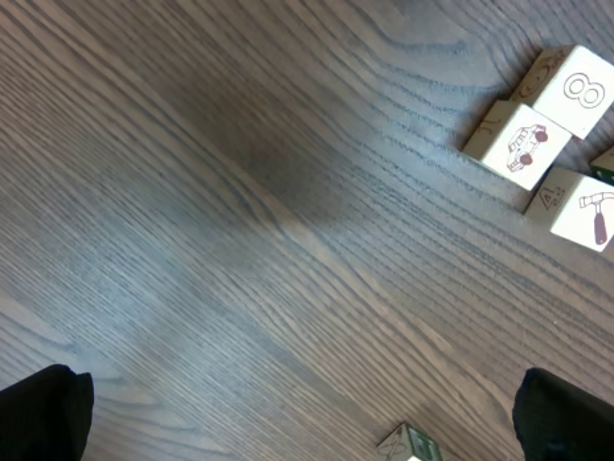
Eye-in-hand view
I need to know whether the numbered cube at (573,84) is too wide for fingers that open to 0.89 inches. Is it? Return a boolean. True
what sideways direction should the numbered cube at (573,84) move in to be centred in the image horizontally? Left.
